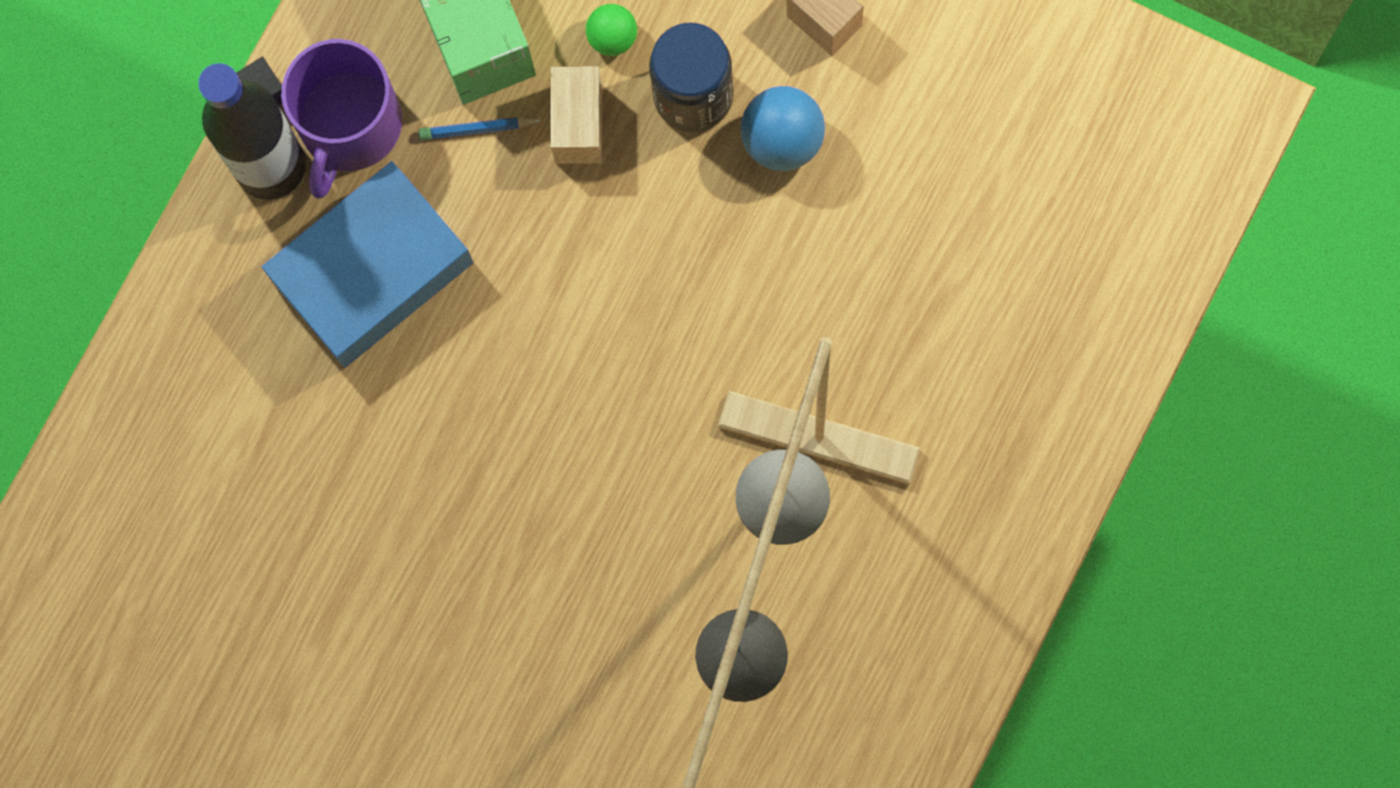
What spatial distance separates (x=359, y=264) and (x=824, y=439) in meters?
0.397

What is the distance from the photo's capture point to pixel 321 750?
2.392 meters

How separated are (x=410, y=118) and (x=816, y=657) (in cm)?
55.4

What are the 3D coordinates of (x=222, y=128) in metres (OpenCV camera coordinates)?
(-0.365, -0.203, 2.316)

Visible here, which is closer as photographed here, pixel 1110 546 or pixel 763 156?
pixel 763 156

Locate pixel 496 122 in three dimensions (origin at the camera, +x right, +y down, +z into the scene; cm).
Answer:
(-16.6, -22.2, 247.6)

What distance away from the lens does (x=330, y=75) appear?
2.490 metres

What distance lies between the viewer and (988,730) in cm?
238.1

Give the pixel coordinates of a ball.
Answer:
(611, 29)

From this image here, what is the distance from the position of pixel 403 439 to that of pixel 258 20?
3.468ft

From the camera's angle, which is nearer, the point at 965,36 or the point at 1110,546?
the point at 965,36

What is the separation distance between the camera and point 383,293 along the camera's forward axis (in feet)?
7.918

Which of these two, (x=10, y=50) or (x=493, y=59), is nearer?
(x=493, y=59)

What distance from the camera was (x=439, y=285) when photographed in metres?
2.445

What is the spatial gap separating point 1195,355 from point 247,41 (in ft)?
3.598

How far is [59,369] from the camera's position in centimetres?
329.0

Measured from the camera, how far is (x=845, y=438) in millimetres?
2416

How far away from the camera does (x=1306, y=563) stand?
3.214 meters
